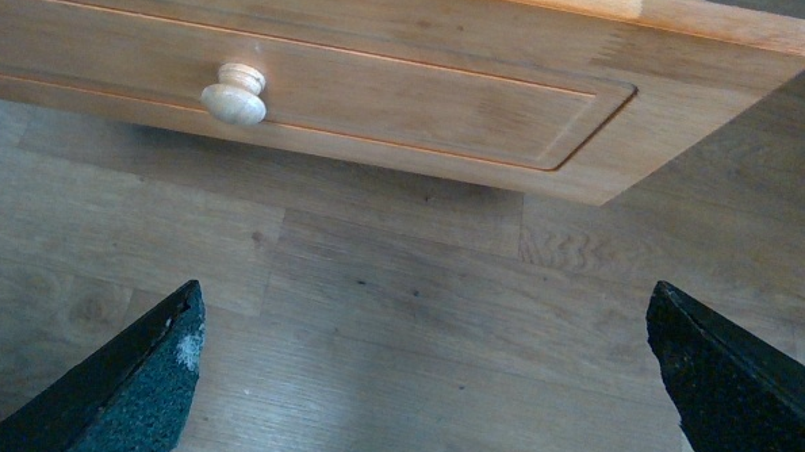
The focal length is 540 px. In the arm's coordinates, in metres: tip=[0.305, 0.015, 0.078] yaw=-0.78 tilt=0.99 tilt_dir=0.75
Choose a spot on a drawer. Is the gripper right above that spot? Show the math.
Drawer: pixel (472, 12)
Spot straight below the gripper: (350, 409)
Gap right in the image ~ 0.024 m
Gap up in the image ~ 0.093 m
Image right, in the arm's axes = (cos(yaw), sin(yaw)) = (cos(-0.78), sin(-0.78)) = (0.711, -0.703)
Image up, in the arm's axes = (-sin(yaw), cos(yaw)) = (0.703, 0.711)
Move = gap right * image right + gap up * image up = 0.024 * (0.711, -0.703) + 0.093 * (0.703, 0.711) = (0.082, 0.049) m
Goal = tip + move = (0.305, 0.015) + (0.082, 0.049) = (0.387, 0.064) m
Length of the move = sqrt(0.082**2 + 0.049**2) = 0.096 m
Lined up (within 0.02 m)? 0.096 >= 0.02, so no
